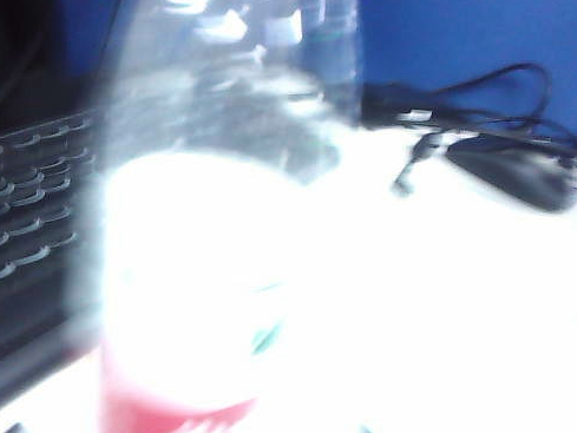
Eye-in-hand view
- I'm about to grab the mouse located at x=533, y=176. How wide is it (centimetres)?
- 3.9 cm
